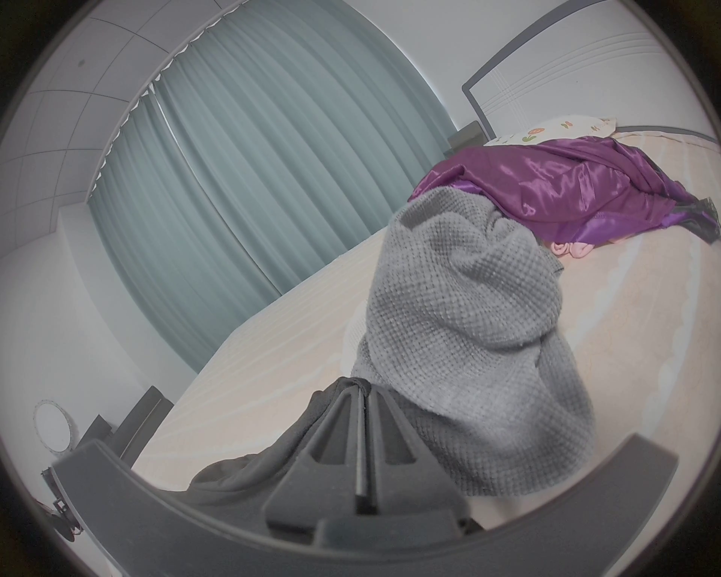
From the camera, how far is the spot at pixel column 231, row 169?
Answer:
1.068 m
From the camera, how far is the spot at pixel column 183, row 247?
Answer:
1.237 m
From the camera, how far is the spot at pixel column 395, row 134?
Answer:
1.078 m
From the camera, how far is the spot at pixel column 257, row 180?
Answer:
1.117 m
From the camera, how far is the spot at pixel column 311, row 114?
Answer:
0.988 m
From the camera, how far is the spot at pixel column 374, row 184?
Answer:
1.183 m
